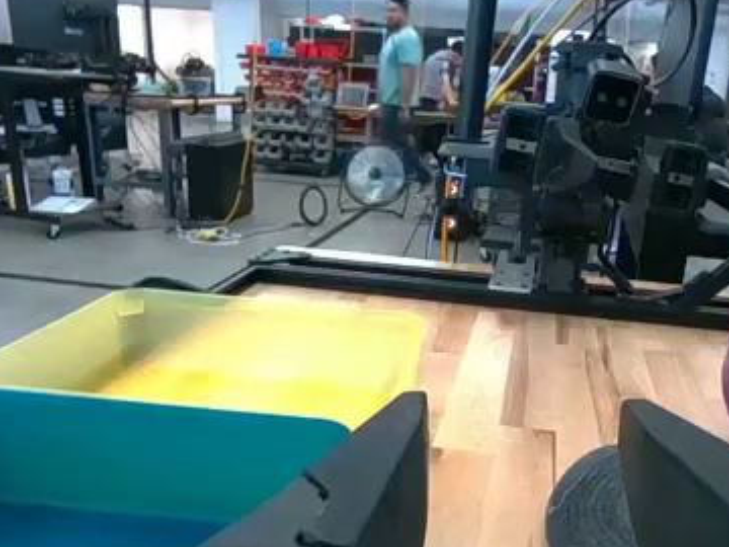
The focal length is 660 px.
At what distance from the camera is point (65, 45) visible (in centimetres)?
363.0

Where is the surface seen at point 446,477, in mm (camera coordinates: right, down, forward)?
(52, 129, 406)

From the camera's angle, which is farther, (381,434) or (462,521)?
(462,521)

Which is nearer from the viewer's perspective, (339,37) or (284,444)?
(284,444)

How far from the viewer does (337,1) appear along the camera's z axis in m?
4.05

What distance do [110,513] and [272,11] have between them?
4.15m

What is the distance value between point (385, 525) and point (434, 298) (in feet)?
2.07

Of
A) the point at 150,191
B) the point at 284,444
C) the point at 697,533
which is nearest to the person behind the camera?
the point at 697,533

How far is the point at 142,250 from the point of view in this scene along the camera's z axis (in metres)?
3.21

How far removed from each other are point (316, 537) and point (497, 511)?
0.34 metres

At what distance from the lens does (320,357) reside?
1.689 feet

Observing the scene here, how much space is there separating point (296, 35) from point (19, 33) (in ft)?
4.65

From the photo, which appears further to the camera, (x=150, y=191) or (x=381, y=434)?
(x=150, y=191)

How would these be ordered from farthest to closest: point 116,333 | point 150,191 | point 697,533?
point 150,191, point 116,333, point 697,533

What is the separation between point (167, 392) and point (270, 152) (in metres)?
3.83

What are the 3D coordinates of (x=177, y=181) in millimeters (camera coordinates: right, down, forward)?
(-979, -487, 3762)

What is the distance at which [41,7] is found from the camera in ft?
11.59

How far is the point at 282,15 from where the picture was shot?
413.6 cm

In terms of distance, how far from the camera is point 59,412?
37.6 cm

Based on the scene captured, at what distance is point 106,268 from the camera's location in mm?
2955

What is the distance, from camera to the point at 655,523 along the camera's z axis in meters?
0.08

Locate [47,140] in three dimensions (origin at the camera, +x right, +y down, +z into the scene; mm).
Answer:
(-1643, -691, 3814)

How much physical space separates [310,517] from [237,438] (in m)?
0.30
